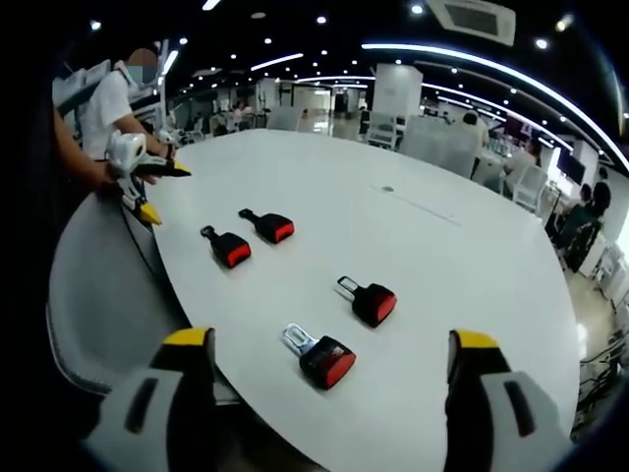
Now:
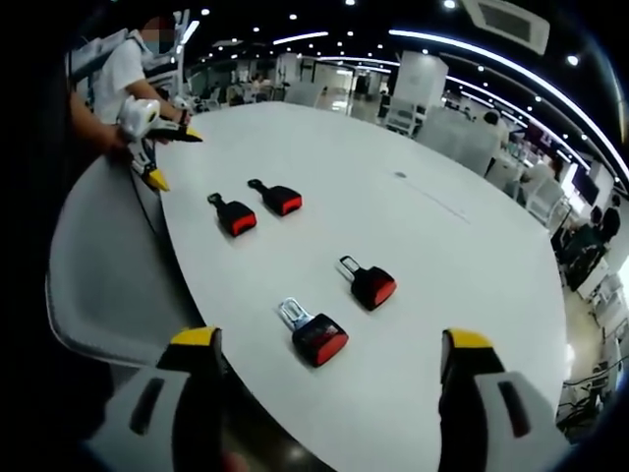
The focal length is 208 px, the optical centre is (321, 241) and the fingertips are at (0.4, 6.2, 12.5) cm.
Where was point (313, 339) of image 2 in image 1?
[320, 362]
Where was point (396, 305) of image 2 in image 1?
[399, 318]
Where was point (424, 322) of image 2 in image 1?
[427, 331]
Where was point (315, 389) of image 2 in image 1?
[328, 411]
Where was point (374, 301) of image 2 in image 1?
[377, 317]
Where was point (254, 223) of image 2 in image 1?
[248, 253]
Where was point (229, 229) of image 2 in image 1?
[225, 261]
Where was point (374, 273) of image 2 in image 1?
[374, 290]
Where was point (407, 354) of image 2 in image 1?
[415, 364]
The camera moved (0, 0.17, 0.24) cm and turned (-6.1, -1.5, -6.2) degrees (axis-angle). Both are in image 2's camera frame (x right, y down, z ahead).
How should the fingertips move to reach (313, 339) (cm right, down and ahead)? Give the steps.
Match in image 1: (320, 362)
Lens distortion: too large to triangulate
Depth by eye ≈ 19.6 cm
Right of the camera ≈ -0.8 cm
Down from the camera ≈ 10.1 cm
From the fingertips = (right, down, depth) − fingertips = (-0.8, 10.1, 19.6) − (0.4, 6.2, 12.5) = (-1.2, 3.9, 7.1) cm
If I closed now, would that point be between the fingertips? no
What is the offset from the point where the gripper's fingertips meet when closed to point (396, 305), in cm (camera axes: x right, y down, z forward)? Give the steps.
Match in image 1: (399, 318)
Lens distortion: small
Corrected for the turn = (399, 318) rotated by (6.1, 1.5, 6.2) degrees = (395, 302)
Shift in y = 302 − 305 = -3 px, too small to triangulate
Depth by eye ≈ 26.8 cm
Right of the camera ≈ 10.6 cm
Down from the camera ≈ 9.0 cm
From the fingertips = (right, down, depth) − fingertips = (10.6, 9.0, 26.8) − (0.4, 6.2, 12.5) = (10.2, 2.8, 14.3) cm
If I closed now, would that point be between the fingertips? no
